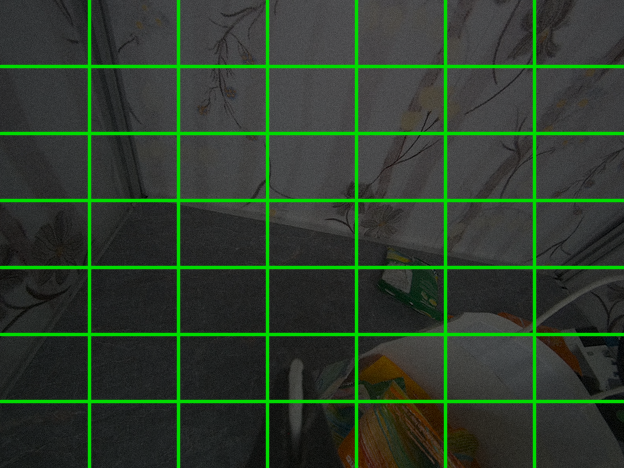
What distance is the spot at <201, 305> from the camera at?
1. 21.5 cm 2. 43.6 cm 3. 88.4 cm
2
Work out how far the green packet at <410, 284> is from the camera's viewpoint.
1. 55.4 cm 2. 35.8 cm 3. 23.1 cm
1
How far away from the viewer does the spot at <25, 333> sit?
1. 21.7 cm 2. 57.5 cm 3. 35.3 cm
3
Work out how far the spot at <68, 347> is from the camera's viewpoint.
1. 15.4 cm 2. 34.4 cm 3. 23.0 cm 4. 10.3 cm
2
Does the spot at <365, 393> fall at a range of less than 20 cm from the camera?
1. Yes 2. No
2
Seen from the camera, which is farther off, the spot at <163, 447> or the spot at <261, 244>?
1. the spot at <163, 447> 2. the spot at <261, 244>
2
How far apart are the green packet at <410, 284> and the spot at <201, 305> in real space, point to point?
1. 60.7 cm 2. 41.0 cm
2
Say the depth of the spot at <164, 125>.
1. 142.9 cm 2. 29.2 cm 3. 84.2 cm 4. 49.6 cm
4
